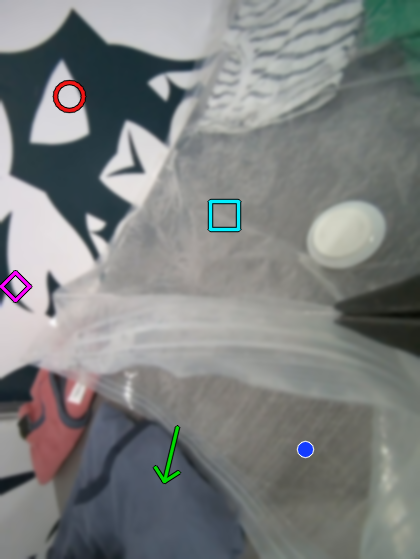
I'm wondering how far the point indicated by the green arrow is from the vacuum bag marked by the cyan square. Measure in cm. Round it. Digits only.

30

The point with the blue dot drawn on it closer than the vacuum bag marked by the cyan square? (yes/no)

yes

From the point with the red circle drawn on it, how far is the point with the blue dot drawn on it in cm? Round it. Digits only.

52

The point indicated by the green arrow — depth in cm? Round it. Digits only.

22

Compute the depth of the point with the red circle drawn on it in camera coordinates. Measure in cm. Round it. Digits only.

38

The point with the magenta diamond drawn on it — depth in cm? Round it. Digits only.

43

